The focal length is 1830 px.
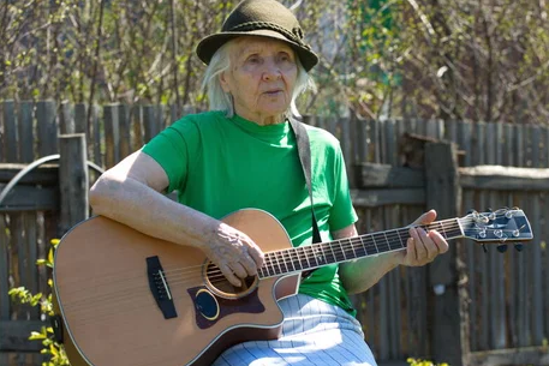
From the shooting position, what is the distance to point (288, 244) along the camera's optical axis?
5.82m

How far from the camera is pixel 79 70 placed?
12.0 m

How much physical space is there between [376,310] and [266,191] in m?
5.01

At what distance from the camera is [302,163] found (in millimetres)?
6102

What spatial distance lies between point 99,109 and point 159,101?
3.12m

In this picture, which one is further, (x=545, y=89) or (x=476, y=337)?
(x=545, y=89)

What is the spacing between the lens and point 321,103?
625 inches

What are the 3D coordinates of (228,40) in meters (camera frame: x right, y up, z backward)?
(-0.15, 0.48, -6.16)

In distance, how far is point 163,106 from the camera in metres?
9.78

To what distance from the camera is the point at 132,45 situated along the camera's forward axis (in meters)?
12.8

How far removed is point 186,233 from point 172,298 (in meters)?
0.20

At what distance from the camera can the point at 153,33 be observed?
13.4m

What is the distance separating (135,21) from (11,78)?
7.04 ft

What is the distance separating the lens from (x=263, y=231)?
19.1 ft

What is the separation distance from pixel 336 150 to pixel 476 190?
513 cm

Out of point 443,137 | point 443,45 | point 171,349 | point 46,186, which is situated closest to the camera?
point 171,349

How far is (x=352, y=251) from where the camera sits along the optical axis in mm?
5940

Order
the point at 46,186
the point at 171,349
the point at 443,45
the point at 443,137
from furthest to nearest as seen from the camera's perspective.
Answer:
the point at 443,45 → the point at 443,137 → the point at 46,186 → the point at 171,349

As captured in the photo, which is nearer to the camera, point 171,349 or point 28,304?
point 171,349

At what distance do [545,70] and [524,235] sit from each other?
9.87 m

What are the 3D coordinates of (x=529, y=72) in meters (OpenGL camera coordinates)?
(2.30, 1.00, -16.48)

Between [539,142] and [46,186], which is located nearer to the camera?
[46,186]

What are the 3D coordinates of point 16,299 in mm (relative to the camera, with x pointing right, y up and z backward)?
(-1275, -575, -9058)
